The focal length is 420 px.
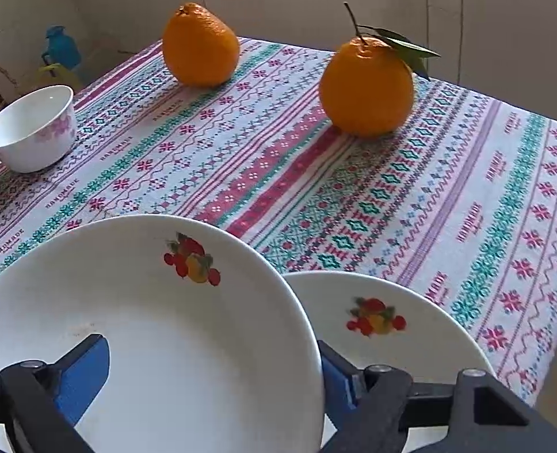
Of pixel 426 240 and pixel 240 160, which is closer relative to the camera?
pixel 426 240

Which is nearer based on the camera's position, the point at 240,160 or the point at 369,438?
the point at 369,438

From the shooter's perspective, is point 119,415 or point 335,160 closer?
point 119,415

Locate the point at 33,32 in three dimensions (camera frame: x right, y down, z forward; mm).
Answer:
(-1036, -882, 1527)

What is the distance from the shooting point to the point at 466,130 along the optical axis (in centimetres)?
34.7

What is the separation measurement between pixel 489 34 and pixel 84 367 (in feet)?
3.290

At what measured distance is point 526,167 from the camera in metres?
0.310

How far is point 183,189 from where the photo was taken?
0.339m

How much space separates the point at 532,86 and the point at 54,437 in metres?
1.048

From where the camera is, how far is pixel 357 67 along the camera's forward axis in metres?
0.308

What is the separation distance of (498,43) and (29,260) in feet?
3.233

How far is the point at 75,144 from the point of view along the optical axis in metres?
0.411

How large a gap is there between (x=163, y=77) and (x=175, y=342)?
15.90 inches

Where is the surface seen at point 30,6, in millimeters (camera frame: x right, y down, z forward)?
(-1030, -987, 1461)

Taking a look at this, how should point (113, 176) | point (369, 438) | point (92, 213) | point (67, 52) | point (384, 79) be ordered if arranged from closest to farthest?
point (369, 438) → point (384, 79) → point (92, 213) → point (113, 176) → point (67, 52)

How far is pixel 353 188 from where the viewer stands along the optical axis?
0.316 m

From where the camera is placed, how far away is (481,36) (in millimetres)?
828

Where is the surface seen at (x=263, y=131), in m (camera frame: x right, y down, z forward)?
(-0.012, -0.084, 0.373)

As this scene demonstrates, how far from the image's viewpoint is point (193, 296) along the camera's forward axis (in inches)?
6.54

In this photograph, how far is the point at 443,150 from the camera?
1.096 feet

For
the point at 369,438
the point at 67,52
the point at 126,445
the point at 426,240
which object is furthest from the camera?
the point at 67,52

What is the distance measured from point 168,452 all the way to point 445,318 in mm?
131

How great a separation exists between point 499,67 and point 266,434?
99.2cm
